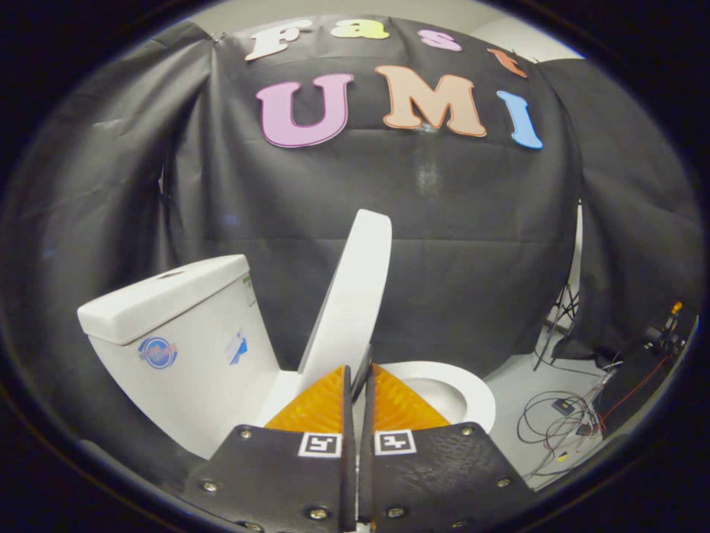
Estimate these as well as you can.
- camera-to-lid at x=351, y=296 distance: 5.4 inches
- camera-to-tank at x=174, y=333 distance: 8.6 inches
- camera-to-floor at x=514, y=385 distance: 29.7 inches
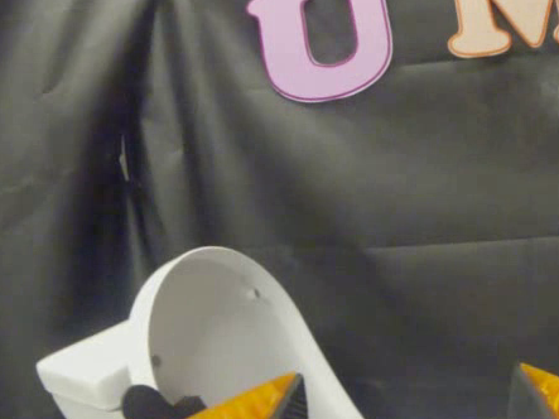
- camera-to-spot at pixel x=216, y=13 distance: 33.8 inches
- camera-to-spot at pixel x=300, y=229 distance: 32.8 inches
- camera-to-spot at pixel x=377, y=240 distance: 30.4 inches
